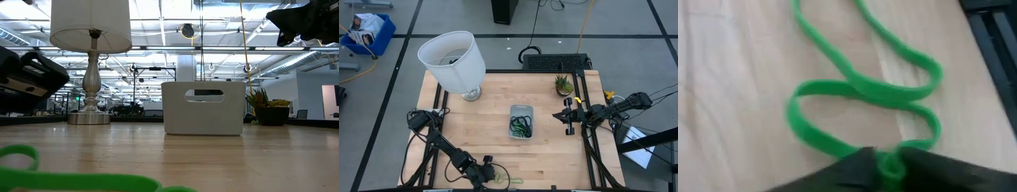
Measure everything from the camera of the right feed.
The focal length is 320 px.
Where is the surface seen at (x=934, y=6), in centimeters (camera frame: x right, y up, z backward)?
(3.4, 3.5, -12.6)

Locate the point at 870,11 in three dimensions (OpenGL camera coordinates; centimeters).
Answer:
(0.9, 3.2, -12.2)

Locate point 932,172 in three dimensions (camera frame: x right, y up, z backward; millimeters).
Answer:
(20, -18, -75)

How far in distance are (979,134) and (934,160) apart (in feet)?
0.117

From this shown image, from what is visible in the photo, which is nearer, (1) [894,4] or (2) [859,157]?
(2) [859,157]

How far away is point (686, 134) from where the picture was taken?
0.323 feet

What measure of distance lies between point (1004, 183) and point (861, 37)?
7.2 cm

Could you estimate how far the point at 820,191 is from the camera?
60 millimetres

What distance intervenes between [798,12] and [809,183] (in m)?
0.069

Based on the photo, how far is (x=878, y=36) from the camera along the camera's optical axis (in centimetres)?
11.9

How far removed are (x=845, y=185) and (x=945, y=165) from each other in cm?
2.8

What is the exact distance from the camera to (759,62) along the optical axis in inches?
4.32

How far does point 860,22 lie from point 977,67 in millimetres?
47

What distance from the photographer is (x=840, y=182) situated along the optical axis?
6.6 cm

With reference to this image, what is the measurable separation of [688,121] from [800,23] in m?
0.049

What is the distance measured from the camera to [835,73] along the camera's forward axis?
11.1 centimetres

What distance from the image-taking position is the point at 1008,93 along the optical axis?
117mm

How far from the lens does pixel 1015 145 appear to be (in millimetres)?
111

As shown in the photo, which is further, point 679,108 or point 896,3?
point 896,3

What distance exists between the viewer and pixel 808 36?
115 mm

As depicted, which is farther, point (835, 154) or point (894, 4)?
point (894, 4)
